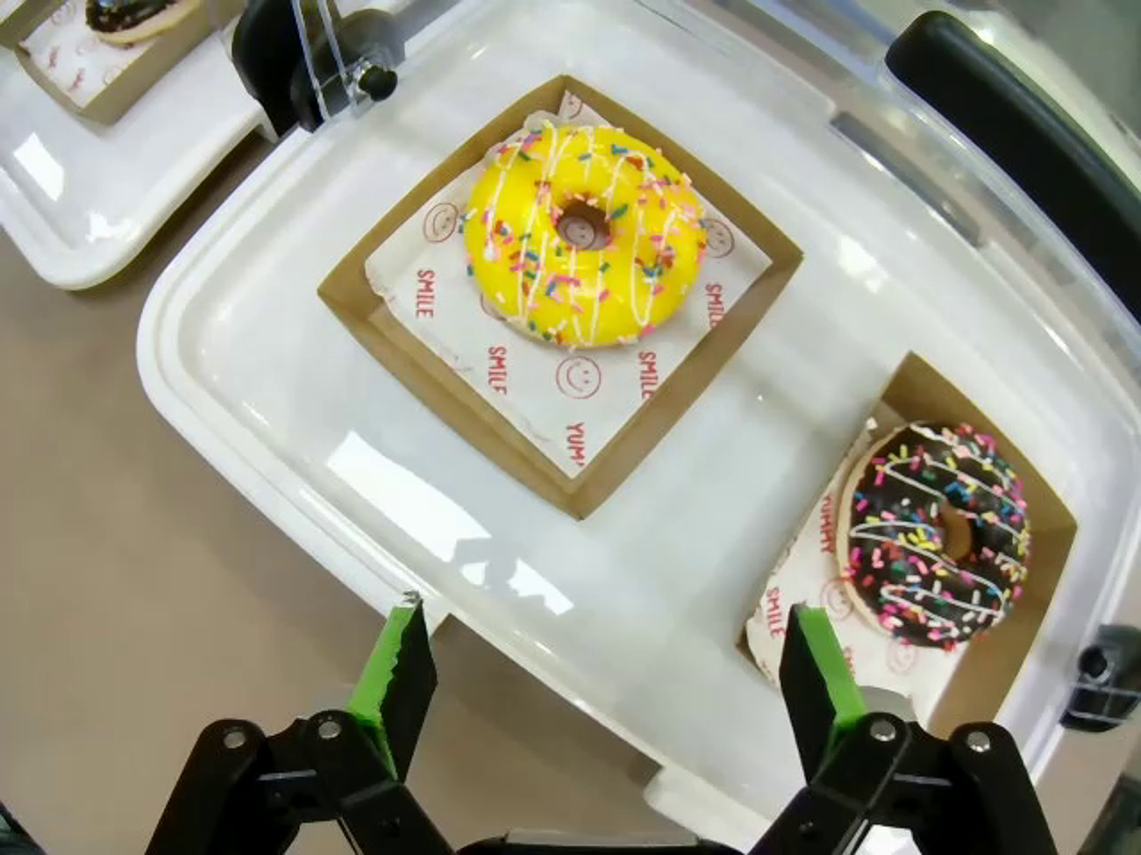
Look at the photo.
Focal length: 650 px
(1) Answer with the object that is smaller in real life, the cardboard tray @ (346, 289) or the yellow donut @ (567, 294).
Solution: the yellow donut
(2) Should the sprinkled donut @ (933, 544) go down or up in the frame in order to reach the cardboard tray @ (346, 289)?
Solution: up
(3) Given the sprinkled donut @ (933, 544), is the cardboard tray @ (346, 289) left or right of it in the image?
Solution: left
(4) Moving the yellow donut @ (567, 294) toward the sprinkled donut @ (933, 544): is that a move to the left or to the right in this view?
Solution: right
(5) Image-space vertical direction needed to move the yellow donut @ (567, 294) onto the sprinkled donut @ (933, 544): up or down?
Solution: down
